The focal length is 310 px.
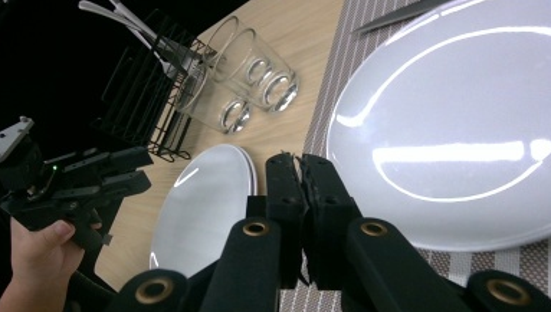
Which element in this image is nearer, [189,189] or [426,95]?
[426,95]

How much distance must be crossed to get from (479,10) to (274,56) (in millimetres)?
199

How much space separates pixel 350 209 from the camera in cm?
7.7

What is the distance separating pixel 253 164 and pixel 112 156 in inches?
5.94

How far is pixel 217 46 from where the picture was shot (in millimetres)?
454

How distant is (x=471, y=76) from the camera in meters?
0.233

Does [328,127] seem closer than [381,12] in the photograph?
Yes

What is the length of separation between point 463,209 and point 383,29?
0.213 m

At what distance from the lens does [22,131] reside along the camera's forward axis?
11.06 inches

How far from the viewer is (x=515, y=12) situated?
22.4 cm

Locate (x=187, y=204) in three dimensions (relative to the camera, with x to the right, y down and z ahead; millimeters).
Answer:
(-124, 69, 440)

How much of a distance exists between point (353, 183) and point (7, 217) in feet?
1.103

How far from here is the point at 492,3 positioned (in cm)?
23.6

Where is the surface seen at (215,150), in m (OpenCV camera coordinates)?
(-0.082, -0.008, 0.425)

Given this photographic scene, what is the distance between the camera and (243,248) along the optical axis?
2.52 inches

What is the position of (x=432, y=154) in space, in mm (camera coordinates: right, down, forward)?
(113, -1, 228)

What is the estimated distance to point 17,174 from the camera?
10.65 inches

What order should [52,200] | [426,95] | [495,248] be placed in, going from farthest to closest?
[52,200] > [426,95] > [495,248]

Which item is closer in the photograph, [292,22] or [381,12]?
[381,12]

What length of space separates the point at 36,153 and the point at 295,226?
324mm

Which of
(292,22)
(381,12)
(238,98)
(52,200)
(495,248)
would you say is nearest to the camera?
(495,248)

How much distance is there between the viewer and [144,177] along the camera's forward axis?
12.11 inches

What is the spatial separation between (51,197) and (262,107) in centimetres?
24.5
